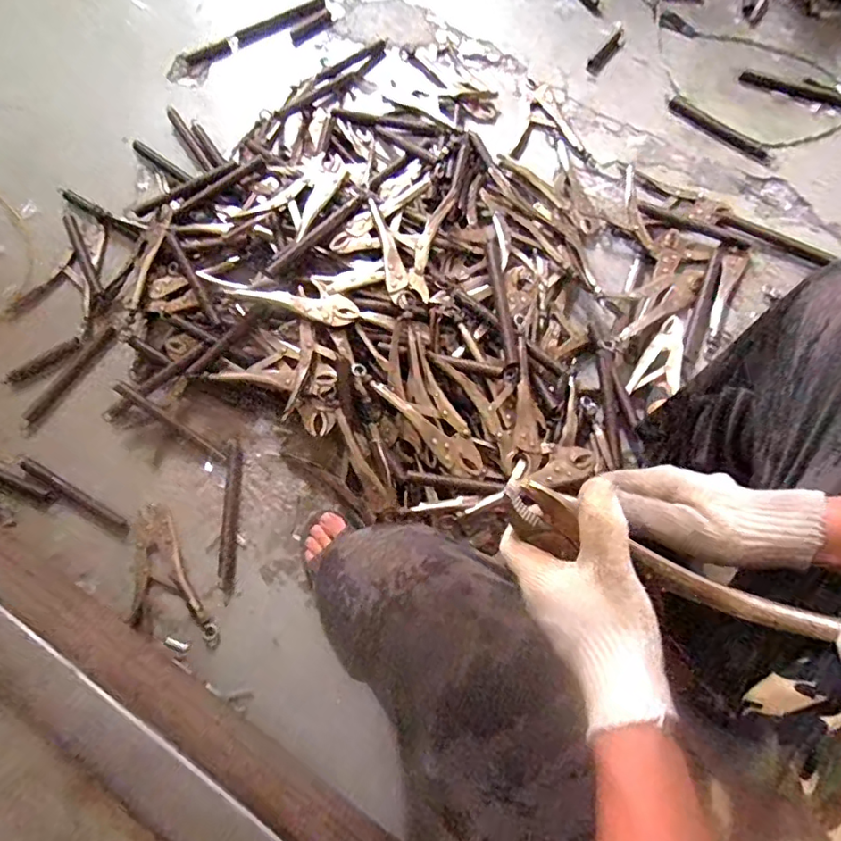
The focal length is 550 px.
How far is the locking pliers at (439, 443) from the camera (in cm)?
81.7
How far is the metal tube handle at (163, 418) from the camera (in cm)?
88.9
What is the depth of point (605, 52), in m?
1.095
